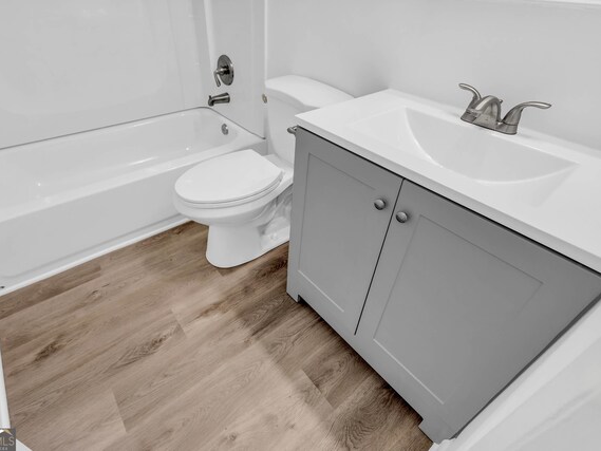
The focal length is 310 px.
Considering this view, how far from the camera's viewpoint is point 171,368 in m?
1.15

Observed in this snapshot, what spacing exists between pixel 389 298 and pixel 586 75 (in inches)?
29.3

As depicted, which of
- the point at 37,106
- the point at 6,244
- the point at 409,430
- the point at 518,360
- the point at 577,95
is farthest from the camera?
the point at 37,106

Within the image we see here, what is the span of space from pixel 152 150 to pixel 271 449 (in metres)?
1.93

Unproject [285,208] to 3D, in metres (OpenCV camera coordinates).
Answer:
(-0.09, -0.09, 1.73)

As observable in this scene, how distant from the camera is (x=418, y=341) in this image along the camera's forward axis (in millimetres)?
896

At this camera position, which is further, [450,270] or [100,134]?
[100,134]

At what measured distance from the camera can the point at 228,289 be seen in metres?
1.46

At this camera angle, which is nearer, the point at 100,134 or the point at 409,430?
the point at 409,430

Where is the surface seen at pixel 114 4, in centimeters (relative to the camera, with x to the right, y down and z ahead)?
(-102, -120, 166)

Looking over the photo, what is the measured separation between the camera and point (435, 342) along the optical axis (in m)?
0.85

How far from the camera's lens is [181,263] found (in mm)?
1571

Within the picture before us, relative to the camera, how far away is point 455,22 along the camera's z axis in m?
0.96

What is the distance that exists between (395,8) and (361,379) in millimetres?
1309

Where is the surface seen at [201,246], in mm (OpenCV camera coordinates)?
(-542, 114, 1671)

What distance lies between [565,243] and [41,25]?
7.33ft

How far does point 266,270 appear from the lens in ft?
5.15

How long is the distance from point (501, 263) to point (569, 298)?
11 centimetres

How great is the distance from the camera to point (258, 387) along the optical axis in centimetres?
113

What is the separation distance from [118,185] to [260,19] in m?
1.05

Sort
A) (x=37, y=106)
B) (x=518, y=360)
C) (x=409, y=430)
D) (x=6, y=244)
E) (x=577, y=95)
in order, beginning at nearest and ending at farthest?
1. (x=518, y=360)
2. (x=577, y=95)
3. (x=409, y=430)
4. (x=6, y=244)
5. (x=37, y=106)

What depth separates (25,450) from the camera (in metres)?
0.63
